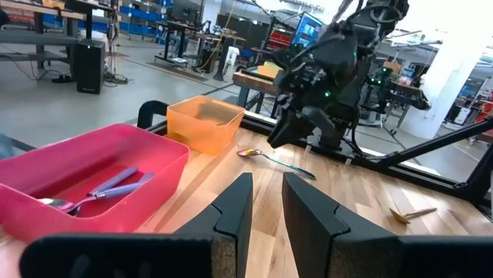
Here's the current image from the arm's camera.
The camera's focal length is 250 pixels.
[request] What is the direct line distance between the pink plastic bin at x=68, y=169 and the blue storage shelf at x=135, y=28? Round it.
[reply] I'd say 659 cm.
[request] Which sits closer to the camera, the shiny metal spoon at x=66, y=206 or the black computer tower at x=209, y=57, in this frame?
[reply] Going with the shiny metal spoon.
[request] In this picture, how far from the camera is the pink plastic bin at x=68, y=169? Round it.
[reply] 31 cm from the camera.
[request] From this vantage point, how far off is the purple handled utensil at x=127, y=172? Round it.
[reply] 36 cm or so.
